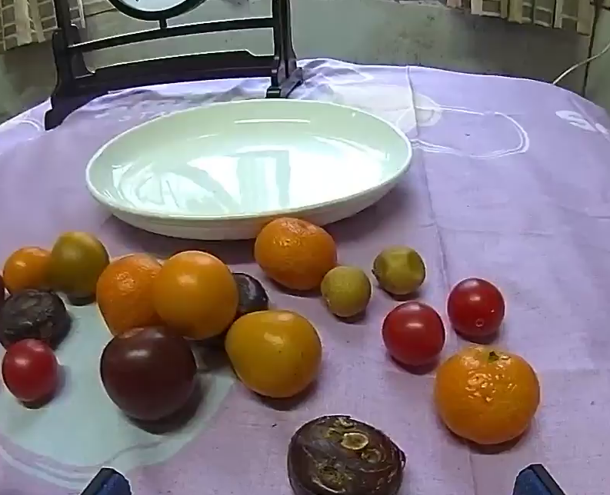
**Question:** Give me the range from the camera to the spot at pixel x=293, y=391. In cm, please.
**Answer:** Its depth is about 18.6 centimeters.

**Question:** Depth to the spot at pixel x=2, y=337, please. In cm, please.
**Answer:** 21.7 centimeters.

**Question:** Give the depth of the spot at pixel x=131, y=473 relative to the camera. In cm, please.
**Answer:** Approximately 16.3 centimeters.

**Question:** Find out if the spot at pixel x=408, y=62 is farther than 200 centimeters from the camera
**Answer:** no

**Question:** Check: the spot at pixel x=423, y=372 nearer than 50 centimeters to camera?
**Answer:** yes

